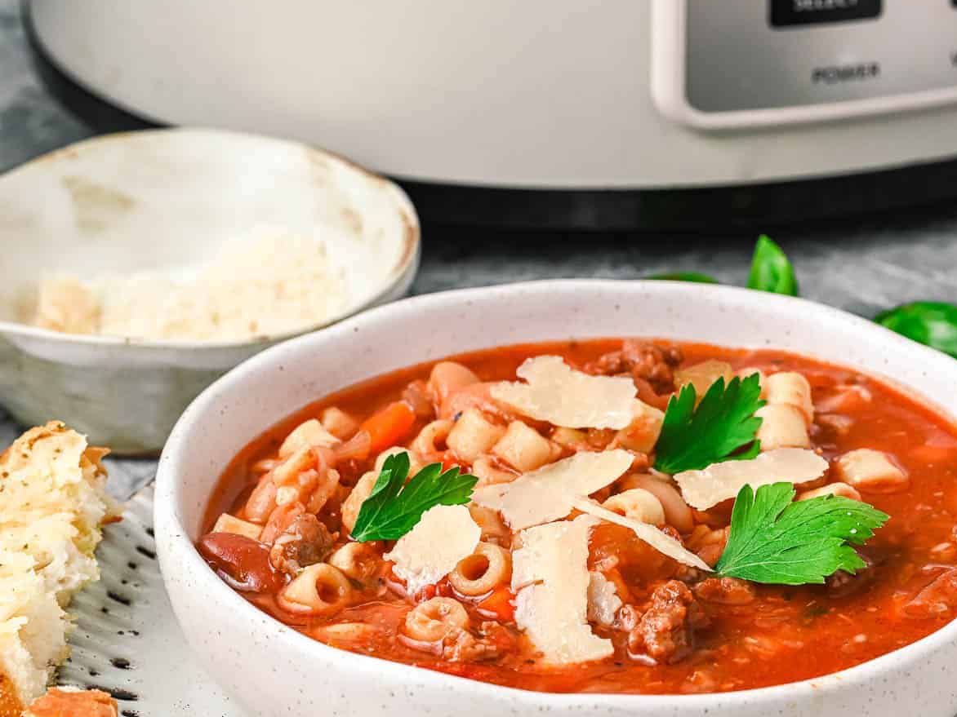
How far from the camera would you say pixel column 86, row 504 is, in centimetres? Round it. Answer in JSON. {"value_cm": 47}
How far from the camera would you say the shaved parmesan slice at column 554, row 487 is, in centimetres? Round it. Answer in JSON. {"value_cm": 45}
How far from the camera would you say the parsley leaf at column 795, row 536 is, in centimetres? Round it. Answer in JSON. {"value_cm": 44}
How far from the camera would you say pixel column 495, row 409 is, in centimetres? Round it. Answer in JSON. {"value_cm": 48}
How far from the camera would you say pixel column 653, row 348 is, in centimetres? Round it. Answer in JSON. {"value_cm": 50}
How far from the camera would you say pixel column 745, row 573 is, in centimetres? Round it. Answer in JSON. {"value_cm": 43}
